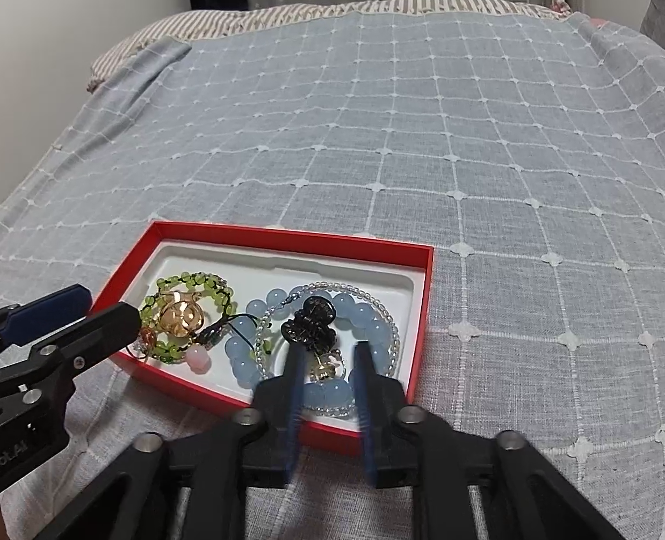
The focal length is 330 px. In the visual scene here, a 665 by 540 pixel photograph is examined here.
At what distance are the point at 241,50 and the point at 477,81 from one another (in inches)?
22.61

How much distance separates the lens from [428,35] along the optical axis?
54.1 centimetres

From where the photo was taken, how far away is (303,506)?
13.0 centimetres

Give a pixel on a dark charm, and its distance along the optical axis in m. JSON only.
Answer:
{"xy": [313, 321], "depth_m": 0.148}

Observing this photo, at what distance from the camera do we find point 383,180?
30.8cm

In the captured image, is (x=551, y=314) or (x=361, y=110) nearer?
(x=551, y=314)

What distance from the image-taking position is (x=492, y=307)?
0.637 ft

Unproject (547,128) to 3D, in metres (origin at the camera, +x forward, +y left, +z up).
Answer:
(0.379, -0.318, 0.208)

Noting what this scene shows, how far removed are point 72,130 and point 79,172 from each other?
0.306m

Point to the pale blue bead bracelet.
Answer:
(260, 308)

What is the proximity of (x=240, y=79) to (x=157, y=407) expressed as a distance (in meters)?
0.688

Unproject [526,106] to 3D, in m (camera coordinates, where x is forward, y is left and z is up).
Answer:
(0.423, -0.317, 0.267)

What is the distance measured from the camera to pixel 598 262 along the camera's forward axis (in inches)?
8.04

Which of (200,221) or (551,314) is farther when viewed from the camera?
(200,221)

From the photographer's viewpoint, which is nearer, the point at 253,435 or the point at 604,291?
the point at 253,435

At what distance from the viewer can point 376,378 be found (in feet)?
0.322

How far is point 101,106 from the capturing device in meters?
0.639

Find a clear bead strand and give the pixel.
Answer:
[383,313]

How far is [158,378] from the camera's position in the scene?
14.0 centimetres

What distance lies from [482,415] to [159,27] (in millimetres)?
1194

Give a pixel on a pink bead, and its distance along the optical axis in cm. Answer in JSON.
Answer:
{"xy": [199, 358], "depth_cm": 14.9}
